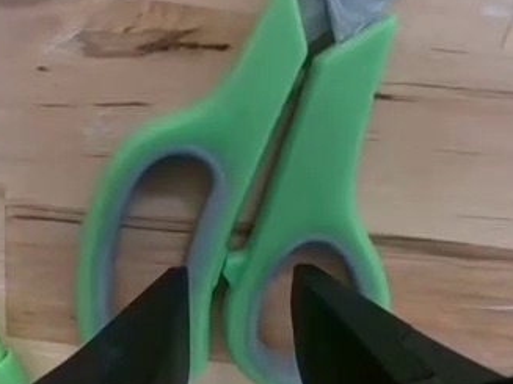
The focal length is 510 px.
The green scissors at x=319, y=166: left or right of the hand?
Answer: right
I'm the arm. In my wrist camera, how far is the green scissors at x=319, y=166 above or below where I'm pointing in mm?
Answer: up by 25
Tell me the distance from the viewpoint to the green scissors at x=319, y=166. Report lengths in mm. Digits only.
Answer: 104
